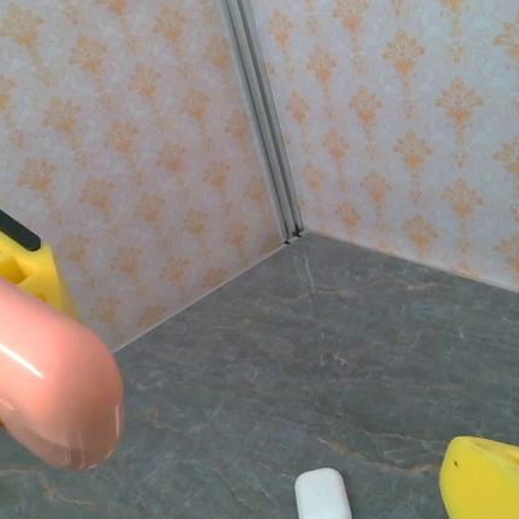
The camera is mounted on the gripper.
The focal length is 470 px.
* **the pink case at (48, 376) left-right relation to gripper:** Left.
